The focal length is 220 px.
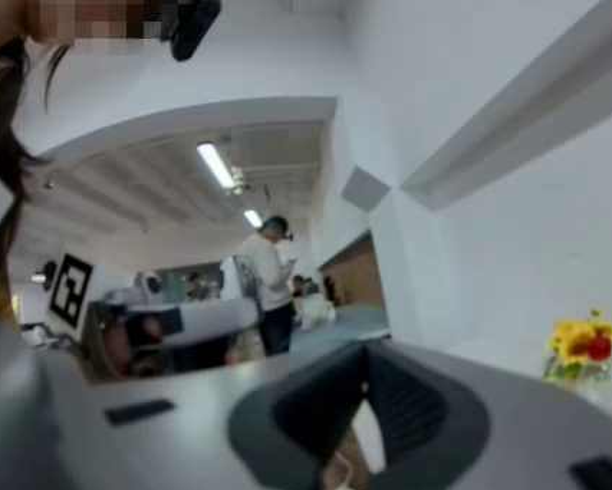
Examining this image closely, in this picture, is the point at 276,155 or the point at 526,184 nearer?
the point at 526,184

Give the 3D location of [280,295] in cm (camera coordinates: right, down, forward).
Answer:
(-19.9, 38.4, 168.1)

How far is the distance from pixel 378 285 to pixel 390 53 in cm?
171.0

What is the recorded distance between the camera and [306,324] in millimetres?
1568

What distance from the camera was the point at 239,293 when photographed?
1.571 m

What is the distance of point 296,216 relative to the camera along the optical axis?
6217mm

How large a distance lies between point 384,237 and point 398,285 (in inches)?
10.27

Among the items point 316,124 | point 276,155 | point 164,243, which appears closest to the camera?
point 316,124

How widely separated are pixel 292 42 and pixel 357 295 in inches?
103.73

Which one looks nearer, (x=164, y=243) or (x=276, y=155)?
(x=276, y=155)

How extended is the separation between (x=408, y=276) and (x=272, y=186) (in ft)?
12.210

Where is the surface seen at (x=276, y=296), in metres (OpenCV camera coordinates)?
(-0.229, 0.390, 1.661)

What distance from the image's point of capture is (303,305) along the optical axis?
5.882ft

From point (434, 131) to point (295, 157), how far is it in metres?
3.085

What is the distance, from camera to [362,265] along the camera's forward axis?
2263 mm

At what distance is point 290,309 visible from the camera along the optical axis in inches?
68.80

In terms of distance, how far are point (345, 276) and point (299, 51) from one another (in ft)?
9.137

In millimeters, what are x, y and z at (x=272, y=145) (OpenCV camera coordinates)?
(-530, -1419, 3031)

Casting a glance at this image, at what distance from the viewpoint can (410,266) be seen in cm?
83.8

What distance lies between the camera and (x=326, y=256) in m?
3.709

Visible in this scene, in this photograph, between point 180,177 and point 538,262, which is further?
point 180,177

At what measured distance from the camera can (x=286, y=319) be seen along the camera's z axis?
168.1cm

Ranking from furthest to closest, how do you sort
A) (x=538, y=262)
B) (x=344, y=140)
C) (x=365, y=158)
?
(x=344, y=140) → (x=365, y=158) → (x=538, y=262)
